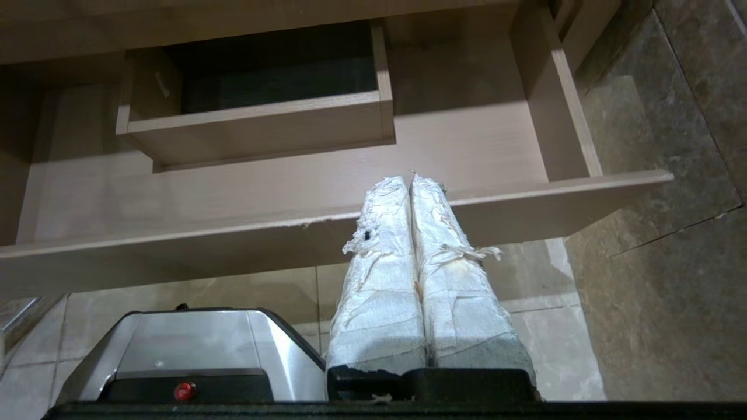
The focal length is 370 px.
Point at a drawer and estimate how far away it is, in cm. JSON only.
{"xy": [273, 94], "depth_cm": 74.3}
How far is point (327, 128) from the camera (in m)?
0.601
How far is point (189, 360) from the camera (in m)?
0.572
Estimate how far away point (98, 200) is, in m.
0.652
